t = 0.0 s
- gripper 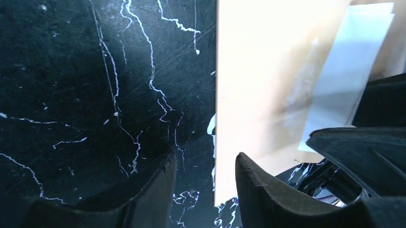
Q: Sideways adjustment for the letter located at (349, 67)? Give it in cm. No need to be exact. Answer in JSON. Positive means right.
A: {"right_cm": 11}
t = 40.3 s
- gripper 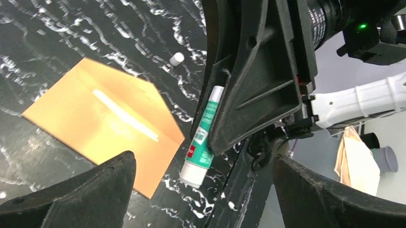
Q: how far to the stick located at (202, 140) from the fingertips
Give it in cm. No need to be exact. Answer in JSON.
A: {"value_cm": 3}
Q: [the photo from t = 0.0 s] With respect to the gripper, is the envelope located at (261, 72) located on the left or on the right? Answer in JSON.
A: {"value": "right"}
